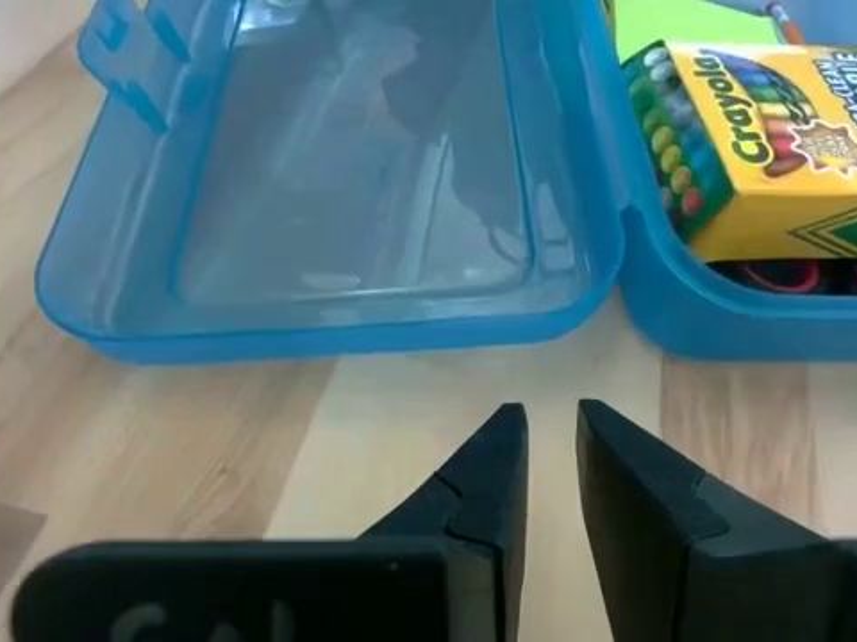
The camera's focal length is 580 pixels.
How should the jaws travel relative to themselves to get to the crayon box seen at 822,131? 7.6 centimeters to the right, 5.2 centimeters up, 6.6 centimeters forward
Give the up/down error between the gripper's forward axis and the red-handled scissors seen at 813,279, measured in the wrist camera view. 1.0 centimeters up
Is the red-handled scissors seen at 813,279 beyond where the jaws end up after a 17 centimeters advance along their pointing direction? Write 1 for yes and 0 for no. 0
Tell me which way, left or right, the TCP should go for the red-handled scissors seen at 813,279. right
